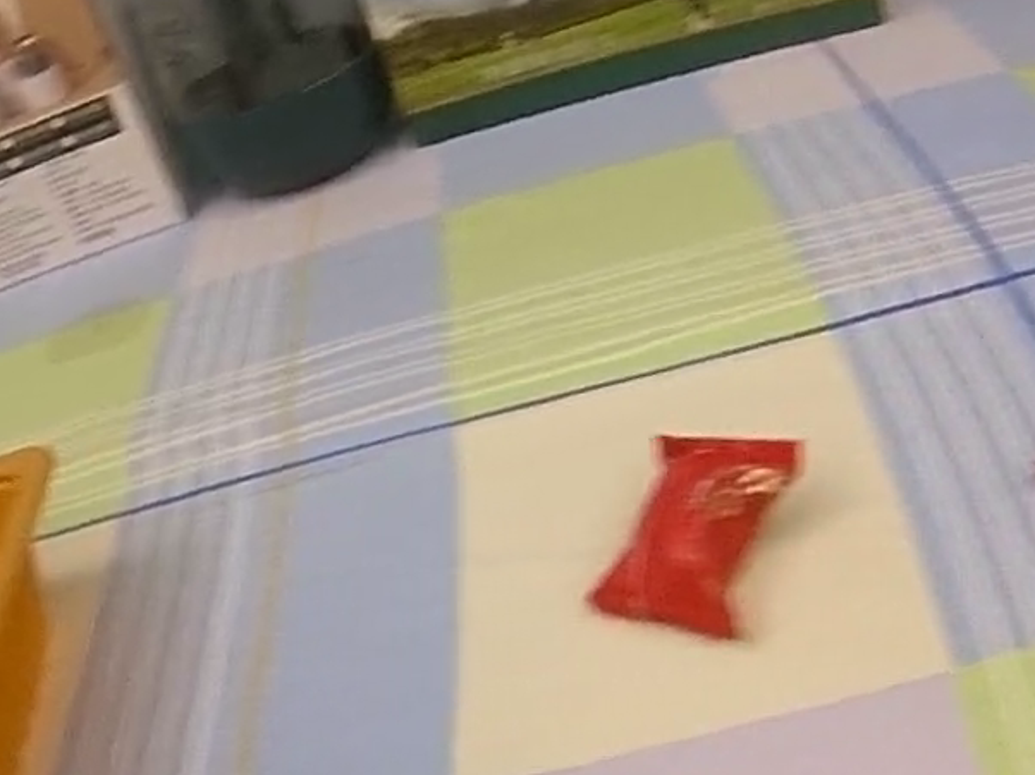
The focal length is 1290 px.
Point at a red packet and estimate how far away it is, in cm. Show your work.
Position in the image: (707, 506)
Opposite edges: (662, 621), (729, 439)
Span in the image = sqrt((729 - 662)**2 + (621 - 439)**2) = 194 px
Real span ~ 6.0 cm
Depth = focal length * real span / span in the image = 1290 * 6.0 / 194 = 39.9 cm
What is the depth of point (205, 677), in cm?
43.5
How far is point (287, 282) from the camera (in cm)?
62.2
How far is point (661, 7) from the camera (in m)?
0.64
